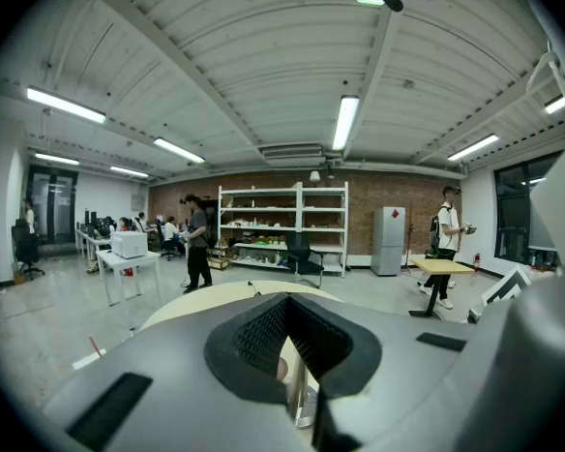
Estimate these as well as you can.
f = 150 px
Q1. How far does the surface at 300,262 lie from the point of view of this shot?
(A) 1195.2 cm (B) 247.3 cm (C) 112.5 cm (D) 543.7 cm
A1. B

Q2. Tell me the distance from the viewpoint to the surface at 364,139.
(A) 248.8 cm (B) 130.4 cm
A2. A

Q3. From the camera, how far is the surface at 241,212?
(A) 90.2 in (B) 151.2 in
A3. B

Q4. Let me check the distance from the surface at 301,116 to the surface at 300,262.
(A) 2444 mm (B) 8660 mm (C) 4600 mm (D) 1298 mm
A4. A

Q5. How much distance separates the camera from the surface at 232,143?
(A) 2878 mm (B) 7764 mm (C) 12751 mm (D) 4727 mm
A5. A

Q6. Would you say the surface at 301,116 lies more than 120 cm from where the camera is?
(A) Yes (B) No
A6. A

